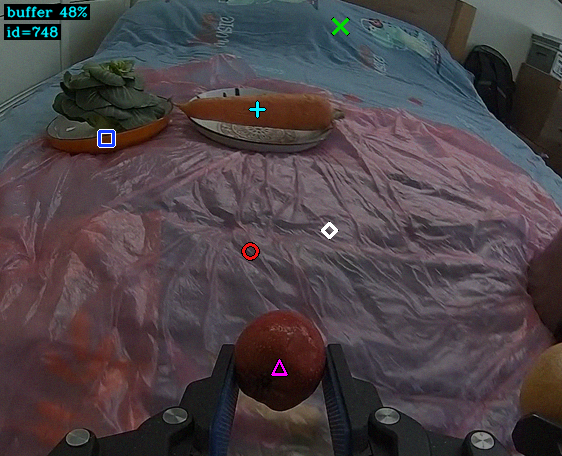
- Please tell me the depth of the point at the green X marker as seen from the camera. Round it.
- The depth is 97 centimetres.
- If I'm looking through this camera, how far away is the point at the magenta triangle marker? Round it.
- Looks like 9 centimetres.
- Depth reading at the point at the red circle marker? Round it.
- Maybe 23 centimetres.
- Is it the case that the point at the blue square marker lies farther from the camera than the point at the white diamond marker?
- yes
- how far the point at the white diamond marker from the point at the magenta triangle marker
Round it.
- Roughly 18 centimetres.
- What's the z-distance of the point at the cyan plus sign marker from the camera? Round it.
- 38 centimetres, roughly.
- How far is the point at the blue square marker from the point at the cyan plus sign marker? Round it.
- About 18 centimetres.
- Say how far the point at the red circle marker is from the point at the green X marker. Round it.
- The distance is about 107 centimetres.
